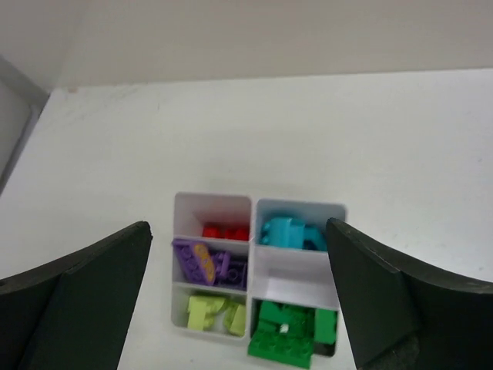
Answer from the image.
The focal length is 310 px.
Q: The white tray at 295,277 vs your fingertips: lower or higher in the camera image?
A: lower
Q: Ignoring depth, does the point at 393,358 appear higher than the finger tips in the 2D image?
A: no
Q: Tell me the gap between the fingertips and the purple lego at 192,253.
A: 20.5 centimetres
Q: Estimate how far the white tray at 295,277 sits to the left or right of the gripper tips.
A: right: 6.9 centimetres
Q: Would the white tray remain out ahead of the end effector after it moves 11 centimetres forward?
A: no
